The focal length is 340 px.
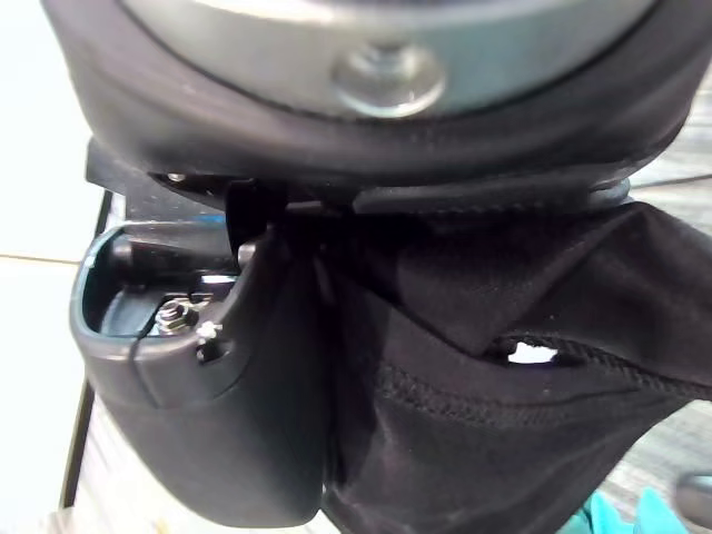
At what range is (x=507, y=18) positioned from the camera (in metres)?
0.040

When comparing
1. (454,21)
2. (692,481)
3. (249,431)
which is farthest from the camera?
(692,481)

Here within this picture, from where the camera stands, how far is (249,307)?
0.187 feet

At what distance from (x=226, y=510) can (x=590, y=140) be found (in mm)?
101

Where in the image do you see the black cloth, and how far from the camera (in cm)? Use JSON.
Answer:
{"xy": [501, 391], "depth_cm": 7.4}

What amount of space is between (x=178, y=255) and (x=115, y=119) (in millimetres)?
24

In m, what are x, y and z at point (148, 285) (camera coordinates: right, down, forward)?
(-0.041, 0.003, 0.064)

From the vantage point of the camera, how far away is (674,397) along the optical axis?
0.233 feet

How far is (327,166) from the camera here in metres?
0.051

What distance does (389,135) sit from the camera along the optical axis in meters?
0.048

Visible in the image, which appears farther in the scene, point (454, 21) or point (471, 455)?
point (471, 455)

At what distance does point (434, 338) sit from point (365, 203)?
3.3 cm

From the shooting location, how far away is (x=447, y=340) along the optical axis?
0.245ft

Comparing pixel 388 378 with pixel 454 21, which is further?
pixel 388 378

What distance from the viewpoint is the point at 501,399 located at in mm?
74

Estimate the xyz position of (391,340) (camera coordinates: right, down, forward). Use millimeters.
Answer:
(6, 16, 77)

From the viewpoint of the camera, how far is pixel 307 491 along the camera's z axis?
81mm
